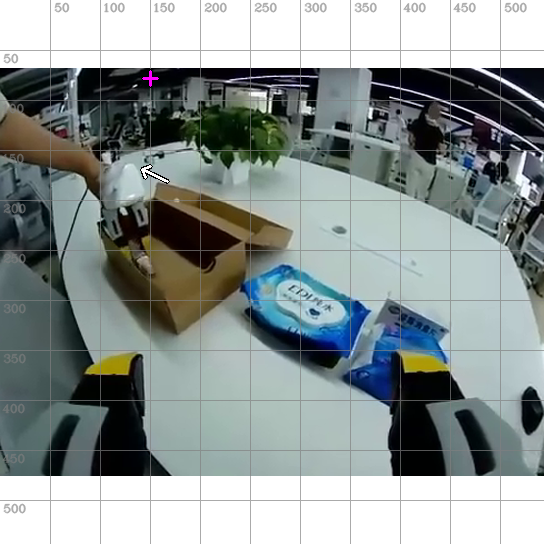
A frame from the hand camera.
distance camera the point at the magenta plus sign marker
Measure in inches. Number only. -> 161.5
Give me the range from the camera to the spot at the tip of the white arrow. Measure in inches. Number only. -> 38.6
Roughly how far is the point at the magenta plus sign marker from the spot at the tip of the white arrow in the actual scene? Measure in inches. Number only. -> 246.0
